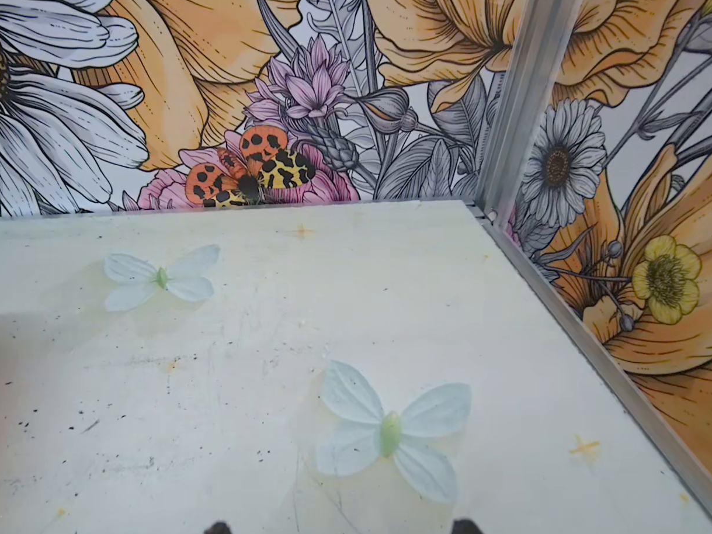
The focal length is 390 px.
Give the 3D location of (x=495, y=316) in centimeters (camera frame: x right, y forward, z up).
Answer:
(11.8, 33.5, -4.1)

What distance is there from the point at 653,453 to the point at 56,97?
0.58 m

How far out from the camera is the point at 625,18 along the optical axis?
349 millimetres

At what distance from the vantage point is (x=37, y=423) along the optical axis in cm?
23.0

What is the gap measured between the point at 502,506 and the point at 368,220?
11.30 inches

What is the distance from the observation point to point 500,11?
0.43 metres

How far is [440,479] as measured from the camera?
22.2 centimetres

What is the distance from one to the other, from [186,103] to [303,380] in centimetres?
32.0

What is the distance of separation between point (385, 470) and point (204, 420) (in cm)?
11.8

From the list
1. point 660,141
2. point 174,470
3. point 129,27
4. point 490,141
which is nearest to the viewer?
point 174,470

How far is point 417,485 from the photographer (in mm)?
218

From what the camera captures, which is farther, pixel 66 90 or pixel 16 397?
pixel 66 90

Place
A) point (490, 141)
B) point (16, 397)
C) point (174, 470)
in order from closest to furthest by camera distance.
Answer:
point (174, 470)
point (16, 397)
point (490, 141)

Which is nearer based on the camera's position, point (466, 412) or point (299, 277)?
point (466, 412)

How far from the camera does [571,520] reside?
210 millimetres

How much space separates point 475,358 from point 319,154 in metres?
0.30

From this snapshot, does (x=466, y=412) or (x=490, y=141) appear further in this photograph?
(x=490, y=141)

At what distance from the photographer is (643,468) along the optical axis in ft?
0.78

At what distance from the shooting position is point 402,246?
40.5 centimetres

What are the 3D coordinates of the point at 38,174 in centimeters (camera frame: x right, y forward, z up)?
(-35.3, 43.7, 9.4)

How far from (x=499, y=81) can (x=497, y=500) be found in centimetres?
42.2

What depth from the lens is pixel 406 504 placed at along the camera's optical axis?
0.687ft

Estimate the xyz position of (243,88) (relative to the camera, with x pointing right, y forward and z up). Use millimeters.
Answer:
(-120, 431, 174)
